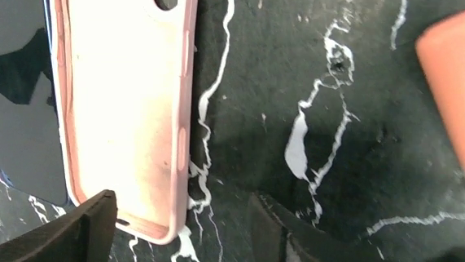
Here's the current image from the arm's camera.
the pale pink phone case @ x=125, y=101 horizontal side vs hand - left
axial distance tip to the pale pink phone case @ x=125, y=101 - 0.05 m
